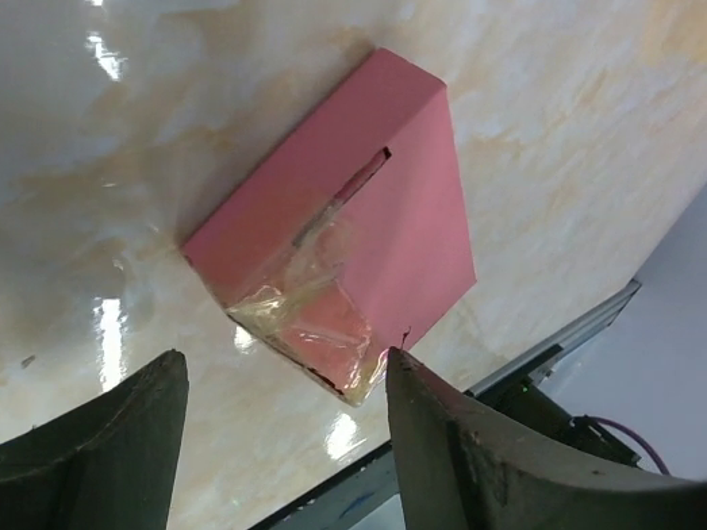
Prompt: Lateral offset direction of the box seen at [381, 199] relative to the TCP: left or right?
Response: right

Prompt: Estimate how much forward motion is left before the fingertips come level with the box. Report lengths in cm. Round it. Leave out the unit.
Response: 3

